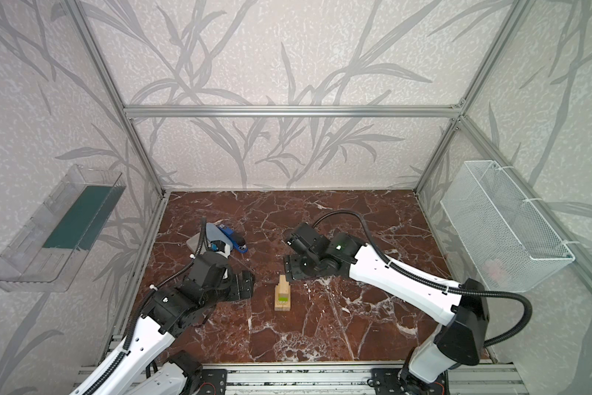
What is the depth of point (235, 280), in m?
0.64
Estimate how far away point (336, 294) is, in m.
0.93
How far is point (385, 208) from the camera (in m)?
1.19
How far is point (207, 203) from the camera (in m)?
1.20
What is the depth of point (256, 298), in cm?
91.6
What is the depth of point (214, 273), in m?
0.55
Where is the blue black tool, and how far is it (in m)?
(238, 242), 1.012 m
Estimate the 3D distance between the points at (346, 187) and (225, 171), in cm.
56.8
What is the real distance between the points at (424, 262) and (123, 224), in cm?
112.7
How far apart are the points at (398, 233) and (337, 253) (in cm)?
67.9
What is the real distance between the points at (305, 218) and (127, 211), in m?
0.70
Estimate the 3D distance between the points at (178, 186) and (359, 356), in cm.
101.4
